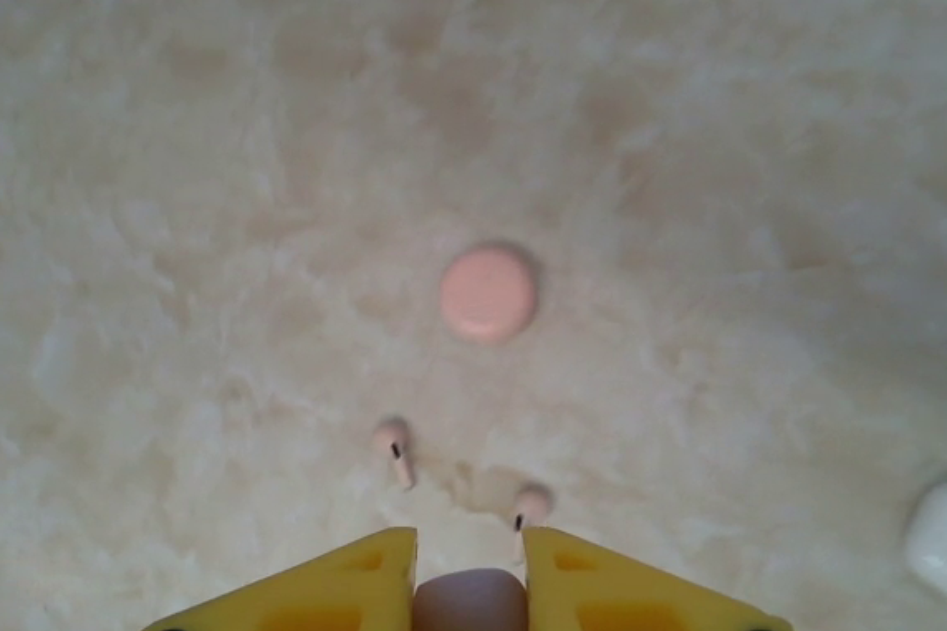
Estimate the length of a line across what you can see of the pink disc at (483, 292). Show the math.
Real size ≈ 4.9 cm
Opposite edges: (440, 288), (537, 297)
Size in the image = √((537 - 440)² + (297 - 288)²) = 97 px
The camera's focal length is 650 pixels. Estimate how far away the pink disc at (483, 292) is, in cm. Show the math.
Depth = focal length · real size / size in the image = 650 · 4.9 / 97 = 32.8 cm
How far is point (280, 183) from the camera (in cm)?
38.5
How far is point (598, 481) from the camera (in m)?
0.308
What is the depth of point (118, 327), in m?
0.373
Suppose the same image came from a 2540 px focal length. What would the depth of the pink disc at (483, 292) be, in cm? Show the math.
Depth = focal length · real size / size in the image = 2540 · 4.9 / 97 = 128.3 cm
